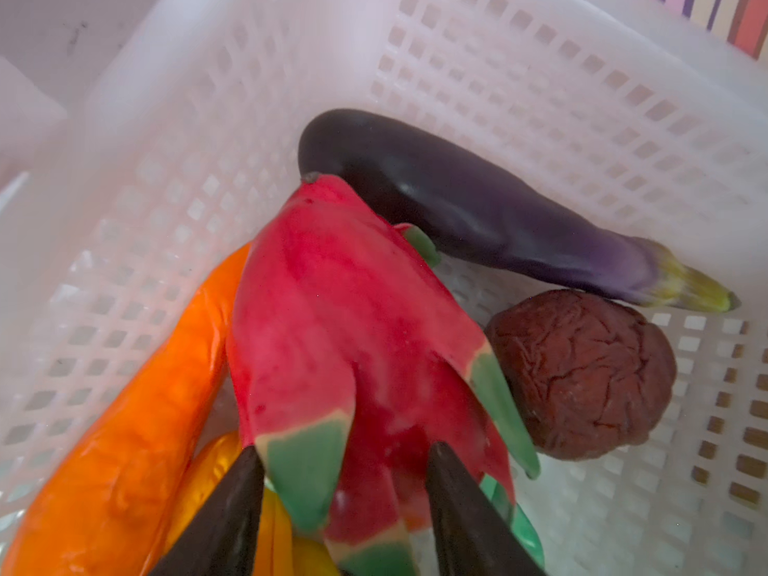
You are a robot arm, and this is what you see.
Question: Hooking the wrinkled brown ball and towing it rightward across the picture would take it which way, away from the centre or toward the centre?
A: toward the centre
B: away from the centre
Answer: B

Question: If the photo were rotated 180 degrees, which side of the purple eggplant would the pink dragon fruit at <331, 331> be on, left or right?
A: left
B: right
Answer: B

Question: Suppose the pink dragon fruit at <331, 331> gets packed so it sits right over the purple eggplant. In the photo, does the pink dragon fruit at <331, 331> move left or right?
A: right
B: left
Answer: A

Question: From the viewpoint of someone looking out from the camera, is the wrinkled brown ball on their right or left?
A: right
B: left
Answer: A

